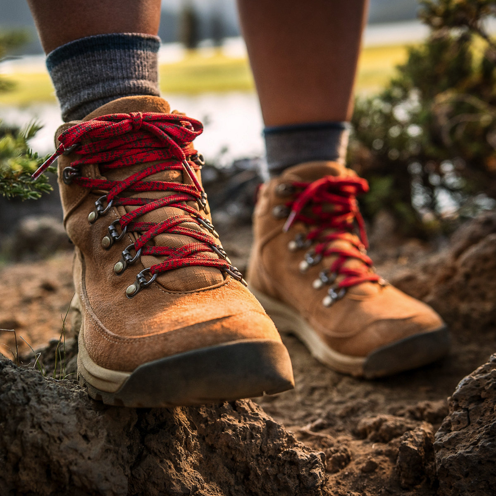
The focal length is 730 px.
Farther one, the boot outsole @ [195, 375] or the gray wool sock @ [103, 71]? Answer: the gray wool sock
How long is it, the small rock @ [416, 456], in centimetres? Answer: approx. 4.1cm
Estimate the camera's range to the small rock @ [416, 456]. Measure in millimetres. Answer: approx. 442mm
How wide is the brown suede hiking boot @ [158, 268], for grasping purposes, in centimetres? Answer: approx. 9.1cm
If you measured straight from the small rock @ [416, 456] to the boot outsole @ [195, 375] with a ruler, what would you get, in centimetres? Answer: approx. 15.1cm
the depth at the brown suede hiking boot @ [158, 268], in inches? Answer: approx. 17.2in
